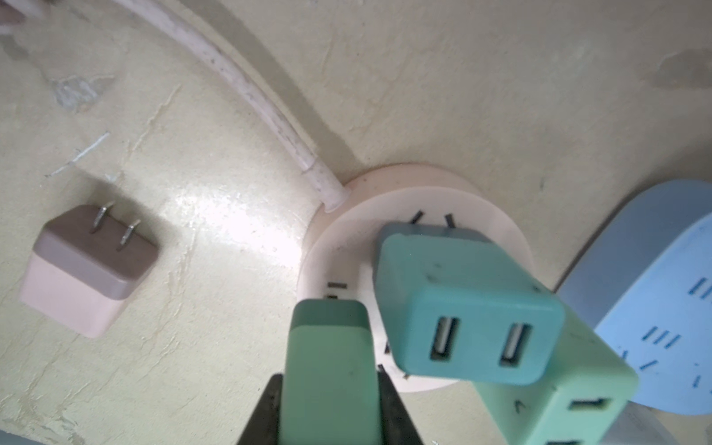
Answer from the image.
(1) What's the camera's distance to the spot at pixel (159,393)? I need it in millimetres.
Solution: 182 millimetres
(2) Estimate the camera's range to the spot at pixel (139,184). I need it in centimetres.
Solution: 13.0 centimetres
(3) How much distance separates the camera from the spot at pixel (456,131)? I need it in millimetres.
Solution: 131 millimetres
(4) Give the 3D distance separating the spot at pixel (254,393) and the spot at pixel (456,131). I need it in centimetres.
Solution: 18.4 centimetres
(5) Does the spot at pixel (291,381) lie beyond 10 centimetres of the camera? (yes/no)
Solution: no
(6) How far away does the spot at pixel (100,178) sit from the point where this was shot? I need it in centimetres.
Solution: 12.8 centimetres
